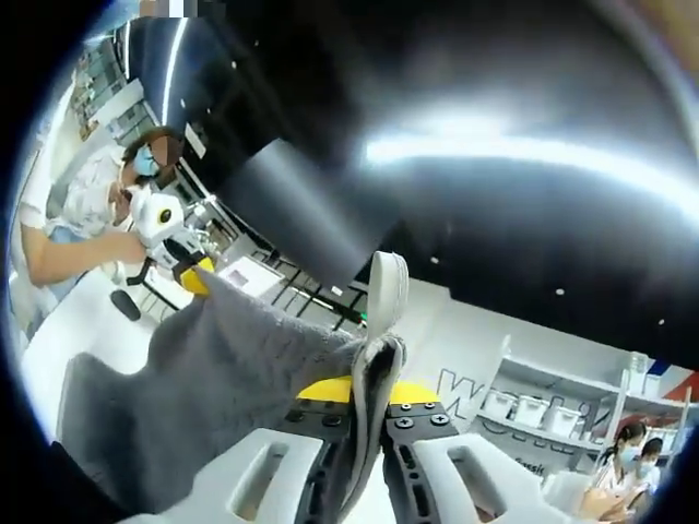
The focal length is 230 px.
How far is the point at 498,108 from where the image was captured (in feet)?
3.508

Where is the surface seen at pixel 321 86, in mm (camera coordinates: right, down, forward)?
(-396, -1769, 1645)

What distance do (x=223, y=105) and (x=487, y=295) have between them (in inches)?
187.58

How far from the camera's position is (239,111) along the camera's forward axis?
2382 mm

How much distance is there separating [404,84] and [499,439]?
337.6cm

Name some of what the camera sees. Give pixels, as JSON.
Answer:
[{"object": "towel", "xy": [218, 360]}]

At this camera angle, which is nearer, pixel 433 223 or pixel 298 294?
pixel 433 223

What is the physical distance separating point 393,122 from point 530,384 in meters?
2.941

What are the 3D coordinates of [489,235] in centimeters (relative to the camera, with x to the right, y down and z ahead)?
(125.1, -36.7, 202.2)

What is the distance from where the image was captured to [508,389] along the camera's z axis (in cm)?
189.5

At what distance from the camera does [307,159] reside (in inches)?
30.66

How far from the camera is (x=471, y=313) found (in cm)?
275.8

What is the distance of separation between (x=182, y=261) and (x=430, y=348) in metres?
2.814

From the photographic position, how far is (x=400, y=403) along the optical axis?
3.04 inches

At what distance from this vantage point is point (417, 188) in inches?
83.84

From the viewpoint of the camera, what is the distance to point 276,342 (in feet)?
0.480

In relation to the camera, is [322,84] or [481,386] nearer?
[322,84]

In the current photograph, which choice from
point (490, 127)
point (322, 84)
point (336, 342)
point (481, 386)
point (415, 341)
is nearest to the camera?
point (336, 342)
